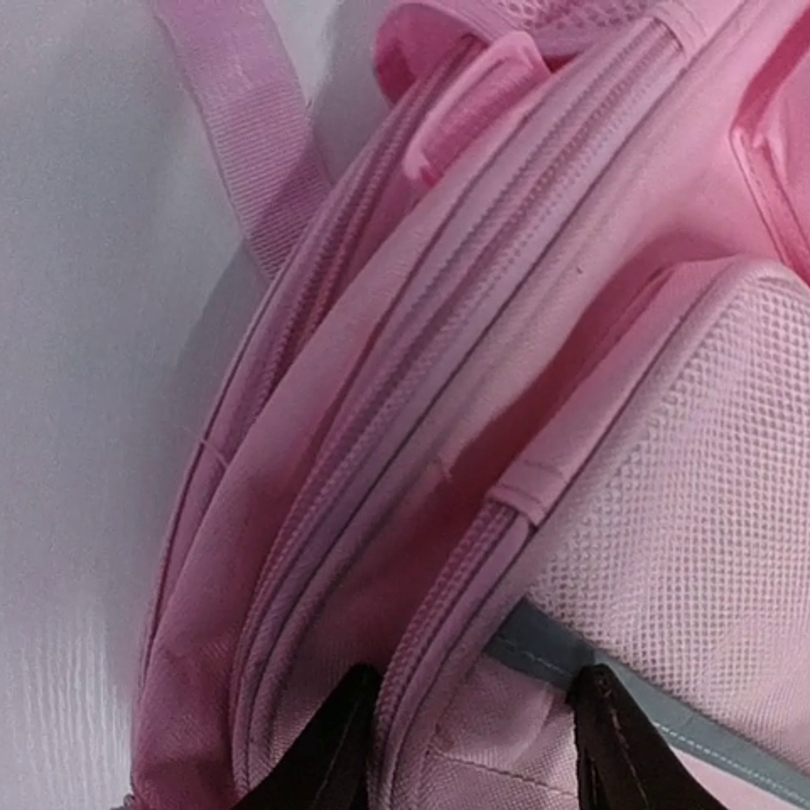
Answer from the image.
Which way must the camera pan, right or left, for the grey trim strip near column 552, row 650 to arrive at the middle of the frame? right
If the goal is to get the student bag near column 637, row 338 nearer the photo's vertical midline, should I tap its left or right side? right
